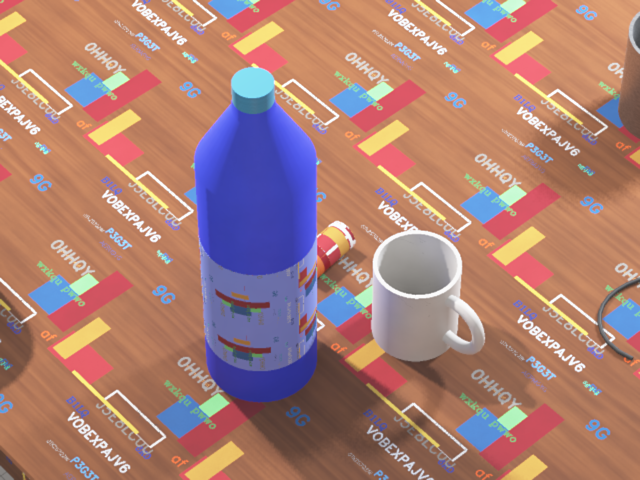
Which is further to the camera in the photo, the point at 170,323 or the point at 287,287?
the point at 170,323

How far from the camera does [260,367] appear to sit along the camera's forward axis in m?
1.79

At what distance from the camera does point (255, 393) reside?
1.82 m

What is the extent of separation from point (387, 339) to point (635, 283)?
216mm

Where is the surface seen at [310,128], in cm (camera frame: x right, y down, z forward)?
(-0.8, -9.6, 201.6)

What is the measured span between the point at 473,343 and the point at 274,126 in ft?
0.92

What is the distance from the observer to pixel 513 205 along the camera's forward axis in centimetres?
195.8

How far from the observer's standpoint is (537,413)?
181.7 cm

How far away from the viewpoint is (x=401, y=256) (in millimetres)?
1851

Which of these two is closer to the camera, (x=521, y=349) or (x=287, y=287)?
(x=287, y=287)

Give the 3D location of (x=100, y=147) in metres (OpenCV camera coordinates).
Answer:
(-0.188, -0.079, 2.002)

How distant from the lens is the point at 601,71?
2.06 m

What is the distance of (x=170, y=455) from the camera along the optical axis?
1791mm

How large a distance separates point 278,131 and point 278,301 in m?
0.16

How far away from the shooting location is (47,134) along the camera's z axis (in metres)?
2.01

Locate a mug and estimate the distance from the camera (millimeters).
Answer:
[420,315], 1807 millimeters

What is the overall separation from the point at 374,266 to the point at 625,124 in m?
0.32

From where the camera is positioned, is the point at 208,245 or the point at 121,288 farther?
the point at 121,288
